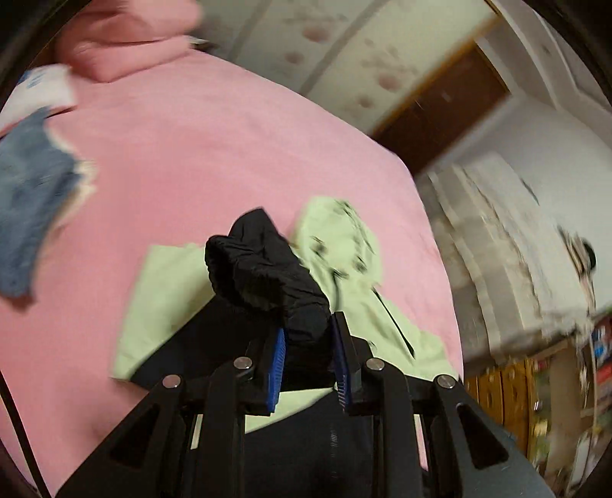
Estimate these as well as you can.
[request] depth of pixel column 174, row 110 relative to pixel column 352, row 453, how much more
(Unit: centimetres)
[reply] About 21 cm.
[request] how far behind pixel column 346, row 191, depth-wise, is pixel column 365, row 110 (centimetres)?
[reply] About 88 cm.
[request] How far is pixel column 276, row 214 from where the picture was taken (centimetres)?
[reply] About 52 cm.
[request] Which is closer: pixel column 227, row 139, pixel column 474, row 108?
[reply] Pixel column 227, row 139.
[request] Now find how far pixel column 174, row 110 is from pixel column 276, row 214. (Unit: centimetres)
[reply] About 48 cm.
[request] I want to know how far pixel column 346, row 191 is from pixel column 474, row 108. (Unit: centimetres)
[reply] About 246 cm.
